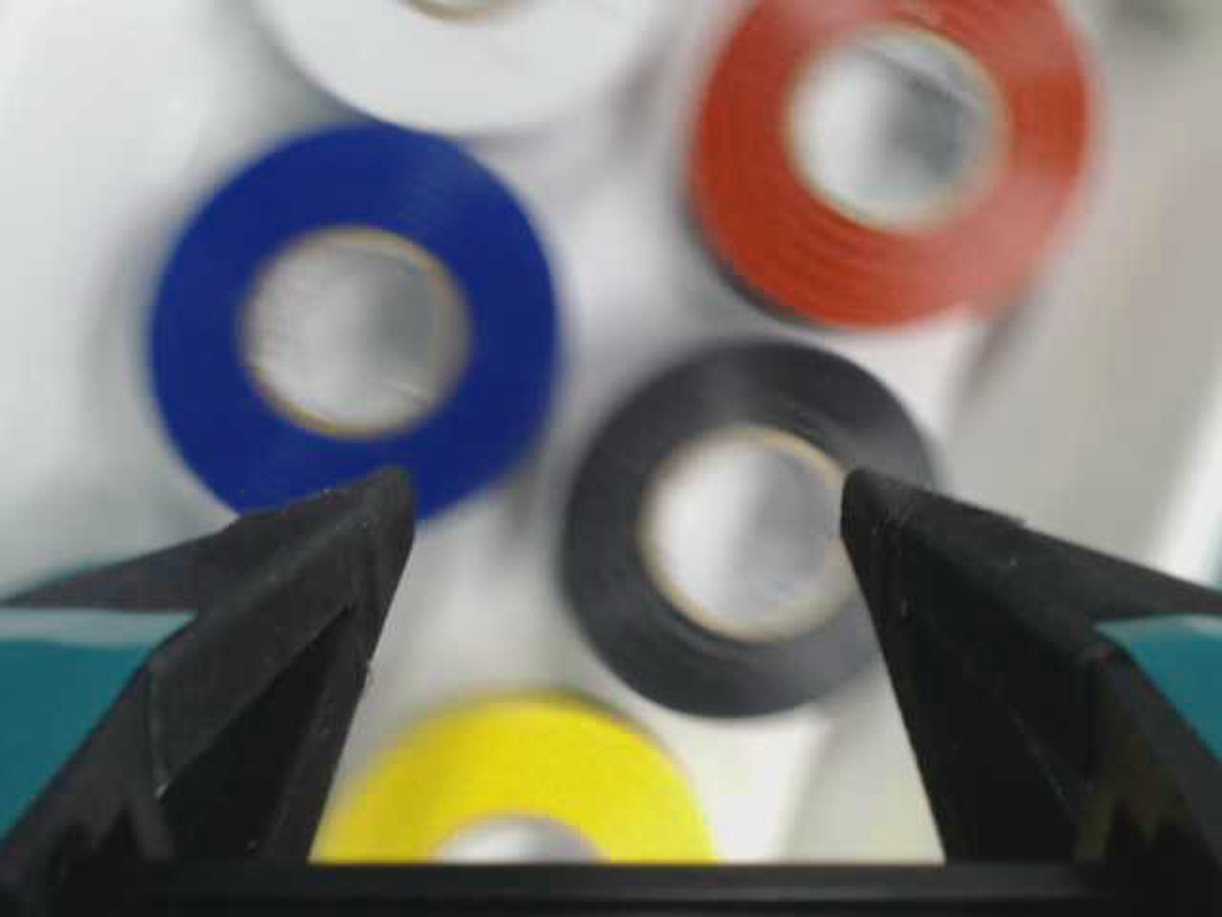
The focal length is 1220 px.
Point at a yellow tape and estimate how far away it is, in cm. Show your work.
Location: (554, 759)
Edges: (359, 779), (684, 779)
Span in the image = 684 - 359 = 325 px
Physical span ≈ 5.6 cm
Depth = focal length · physical span / span in the image = 1220 · 5.6 / 325 = 21.0 cm
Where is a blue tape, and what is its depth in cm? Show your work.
Location: (375, 176)
Edges: (154, 313), (557, 326)
Span in the image = √((557 - 154)² + (326 - 313)²) = 403 px
Physical span ≈ 6.9 cm
Depth = focal length · physical span / span in the image = 1220 · 6.9 / 403 = 20.9 cm
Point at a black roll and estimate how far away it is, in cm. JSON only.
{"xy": [804, 392], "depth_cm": 21.2}
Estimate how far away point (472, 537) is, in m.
0.229
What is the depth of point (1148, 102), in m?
0.232
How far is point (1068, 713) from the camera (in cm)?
9.4
